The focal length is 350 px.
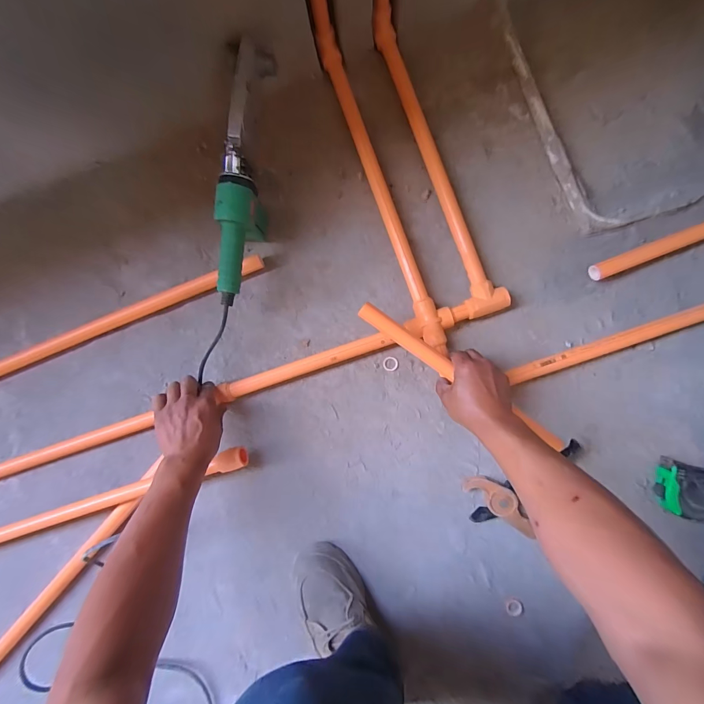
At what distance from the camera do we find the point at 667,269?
56.1 centimetres

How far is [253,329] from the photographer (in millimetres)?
624

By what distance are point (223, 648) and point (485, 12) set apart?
117.3 centimetres

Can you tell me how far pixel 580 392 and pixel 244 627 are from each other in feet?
2.315

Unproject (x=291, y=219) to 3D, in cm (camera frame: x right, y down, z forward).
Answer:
(-10.7, -23.5, 62.0)

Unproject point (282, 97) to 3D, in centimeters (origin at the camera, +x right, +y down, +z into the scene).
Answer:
(-12.3, -45.3, 62.0)

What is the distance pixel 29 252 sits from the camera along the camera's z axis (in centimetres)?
66.5

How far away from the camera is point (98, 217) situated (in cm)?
65.0

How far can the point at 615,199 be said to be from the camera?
56.3 centimetres

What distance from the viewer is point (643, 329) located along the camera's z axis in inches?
21.91

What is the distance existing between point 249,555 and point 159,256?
559mm

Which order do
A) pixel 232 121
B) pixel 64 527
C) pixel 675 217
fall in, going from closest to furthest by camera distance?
pixel 232 121
pixel 675 217
pixel 64 527

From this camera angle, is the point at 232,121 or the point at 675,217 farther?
the point at 675,217

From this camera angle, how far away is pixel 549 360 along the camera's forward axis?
1.794 feet

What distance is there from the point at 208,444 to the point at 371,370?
0.921 feet

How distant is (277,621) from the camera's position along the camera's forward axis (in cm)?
60.5

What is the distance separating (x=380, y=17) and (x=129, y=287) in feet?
2.027

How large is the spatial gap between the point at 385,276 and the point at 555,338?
11.85 inches

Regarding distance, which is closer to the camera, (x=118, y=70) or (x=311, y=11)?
(x=311, y=11)

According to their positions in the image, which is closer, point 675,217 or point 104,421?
point 675,217

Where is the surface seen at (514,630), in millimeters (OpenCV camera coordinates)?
(265, 454, 569)

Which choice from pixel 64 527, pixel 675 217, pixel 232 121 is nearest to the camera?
pixel 232 121

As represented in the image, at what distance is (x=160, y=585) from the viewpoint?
388 mm
